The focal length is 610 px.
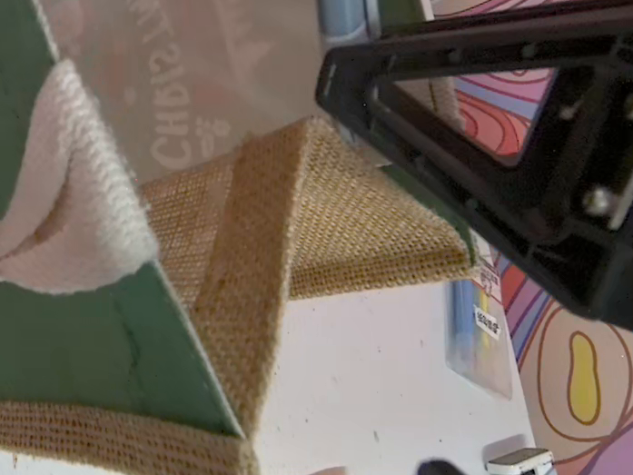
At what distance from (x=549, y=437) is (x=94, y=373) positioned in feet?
2.709

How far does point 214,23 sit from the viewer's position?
11.00 inches

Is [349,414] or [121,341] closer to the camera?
[121,341]

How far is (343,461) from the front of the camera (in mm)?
534

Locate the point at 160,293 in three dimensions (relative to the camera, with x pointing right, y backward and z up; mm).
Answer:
(-29, -113, -10)

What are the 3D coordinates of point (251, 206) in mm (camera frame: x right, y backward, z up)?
(-18, -163, 8)

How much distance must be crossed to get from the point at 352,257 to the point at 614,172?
0.306 ft

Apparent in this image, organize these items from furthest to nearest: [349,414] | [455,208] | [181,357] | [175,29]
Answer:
1. [349,414]
2. [175,29]
3. [455,208]
4. [181,357]

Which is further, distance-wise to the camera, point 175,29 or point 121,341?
point 175,29

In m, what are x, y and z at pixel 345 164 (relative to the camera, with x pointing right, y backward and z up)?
(0.007, -0.191, 0.021)

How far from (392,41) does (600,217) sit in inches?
2.49

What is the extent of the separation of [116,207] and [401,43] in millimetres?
107

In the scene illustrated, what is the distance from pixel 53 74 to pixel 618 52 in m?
0.132

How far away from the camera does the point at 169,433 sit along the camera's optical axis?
12.5cm

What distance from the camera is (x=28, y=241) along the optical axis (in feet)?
0.347

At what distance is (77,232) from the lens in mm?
101

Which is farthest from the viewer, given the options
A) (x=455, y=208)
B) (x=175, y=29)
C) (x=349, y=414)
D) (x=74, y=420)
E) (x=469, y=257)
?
(x=349, y=414)

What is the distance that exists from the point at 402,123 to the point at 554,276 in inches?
2.00

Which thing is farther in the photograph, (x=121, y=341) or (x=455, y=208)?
(x=455, y=208)

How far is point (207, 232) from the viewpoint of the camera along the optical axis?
0.168 m

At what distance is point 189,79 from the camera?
0.956 ft

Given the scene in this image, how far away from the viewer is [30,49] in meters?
0.099

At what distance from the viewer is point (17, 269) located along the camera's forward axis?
10.8cm
